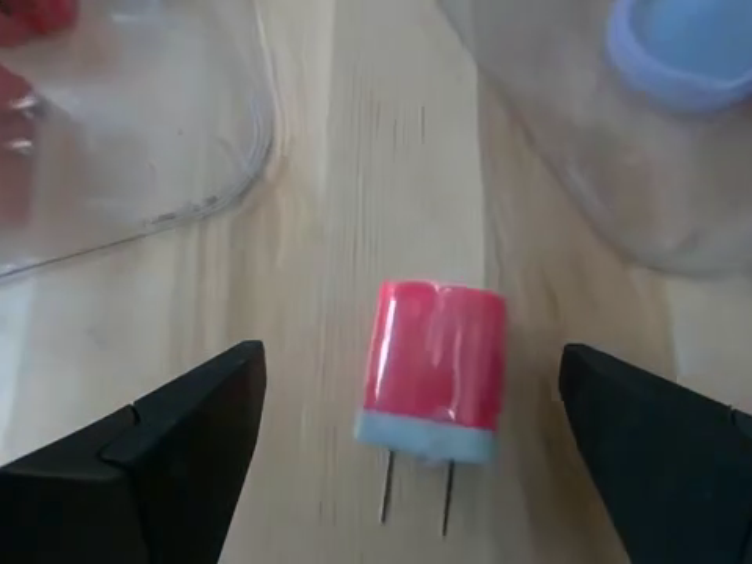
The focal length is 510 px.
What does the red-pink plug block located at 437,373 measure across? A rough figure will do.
0.03 meters
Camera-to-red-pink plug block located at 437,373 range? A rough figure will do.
0.10 meters
